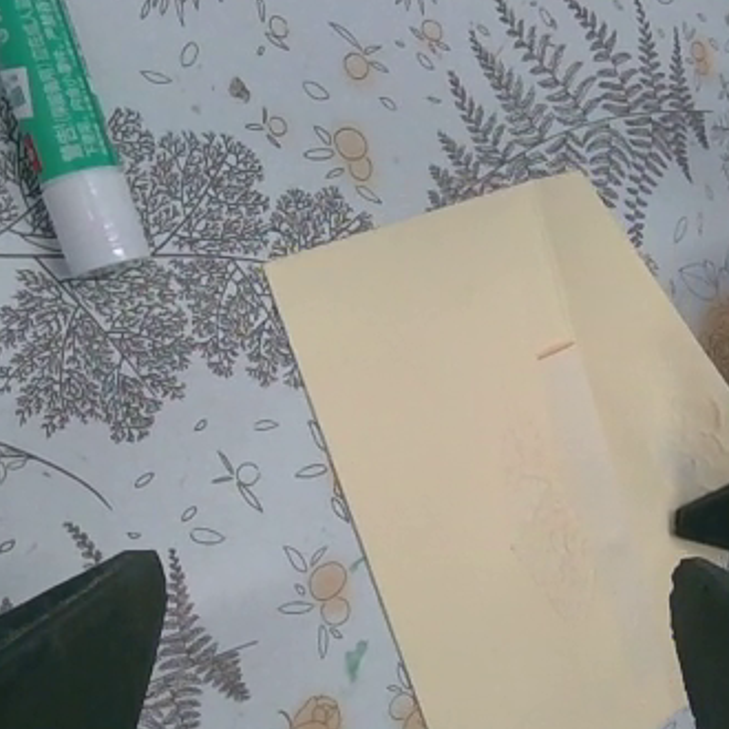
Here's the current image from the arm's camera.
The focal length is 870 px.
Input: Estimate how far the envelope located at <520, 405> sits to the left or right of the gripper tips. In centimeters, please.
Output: Approximately 3.5 cm to the right.
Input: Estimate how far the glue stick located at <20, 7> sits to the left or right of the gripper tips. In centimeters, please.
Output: Approximately 8.8 cm to the left.
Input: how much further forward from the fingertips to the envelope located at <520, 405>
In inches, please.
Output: Roughly 5.1 in.
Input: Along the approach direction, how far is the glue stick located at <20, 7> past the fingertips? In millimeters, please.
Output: 118 mm along the approach axis.
